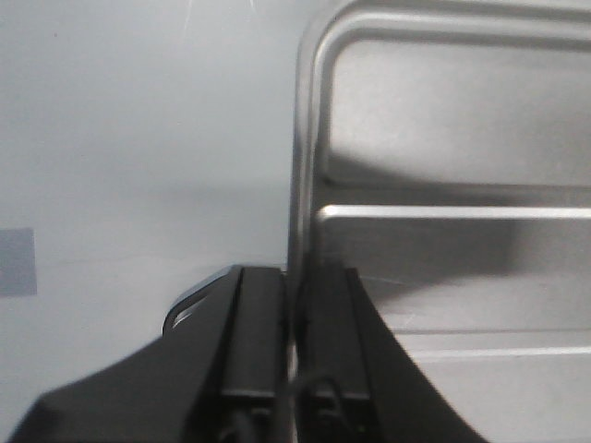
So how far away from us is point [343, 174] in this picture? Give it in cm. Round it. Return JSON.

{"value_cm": 13}

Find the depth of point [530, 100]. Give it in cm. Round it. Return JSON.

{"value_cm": 13}

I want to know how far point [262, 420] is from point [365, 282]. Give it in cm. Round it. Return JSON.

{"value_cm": 7}

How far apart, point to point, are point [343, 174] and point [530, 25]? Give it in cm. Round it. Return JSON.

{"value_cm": 6}

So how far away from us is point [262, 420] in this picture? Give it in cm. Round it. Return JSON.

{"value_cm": 7}

